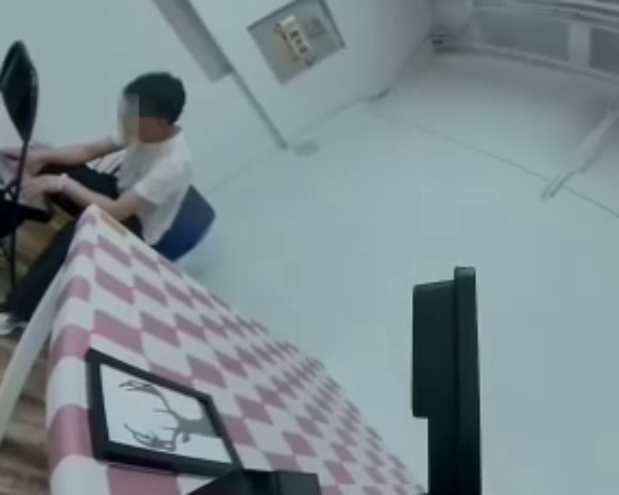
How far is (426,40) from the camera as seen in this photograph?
100.80 inches

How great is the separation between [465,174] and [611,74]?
1197mm

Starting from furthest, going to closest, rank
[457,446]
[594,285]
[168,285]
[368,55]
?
[368,55]
[594,285]
[168,285]
[457,446]

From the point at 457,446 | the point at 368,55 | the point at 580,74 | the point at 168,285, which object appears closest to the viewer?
the point at 457,446

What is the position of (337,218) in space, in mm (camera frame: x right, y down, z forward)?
(149, -161, 1881)

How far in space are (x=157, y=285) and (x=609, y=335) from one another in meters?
1.323

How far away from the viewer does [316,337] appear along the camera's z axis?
145.9 cm

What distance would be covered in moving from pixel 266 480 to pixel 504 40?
9.353 feet

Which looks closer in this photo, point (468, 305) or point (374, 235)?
point (468, 305)

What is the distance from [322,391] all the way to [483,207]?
42.49 inches

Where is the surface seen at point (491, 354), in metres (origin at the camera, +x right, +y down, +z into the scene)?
(0.612, 0.362, 0.970)

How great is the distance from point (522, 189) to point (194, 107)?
2.087 metres

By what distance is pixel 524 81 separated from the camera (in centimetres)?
191.5

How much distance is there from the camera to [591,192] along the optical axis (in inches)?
44.98

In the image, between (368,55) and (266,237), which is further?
(368,55)

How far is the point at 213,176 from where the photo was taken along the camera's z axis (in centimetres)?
251.6

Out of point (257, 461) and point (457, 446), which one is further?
point (257, 461)

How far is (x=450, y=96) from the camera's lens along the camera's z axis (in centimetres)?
216.3

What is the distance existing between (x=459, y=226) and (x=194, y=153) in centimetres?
185.0

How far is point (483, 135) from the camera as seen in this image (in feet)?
5.684

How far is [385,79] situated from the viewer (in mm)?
2610

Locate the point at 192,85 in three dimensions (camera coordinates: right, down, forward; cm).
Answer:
(-80.5, -105.1, 228.2)

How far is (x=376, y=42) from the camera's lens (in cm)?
248.2
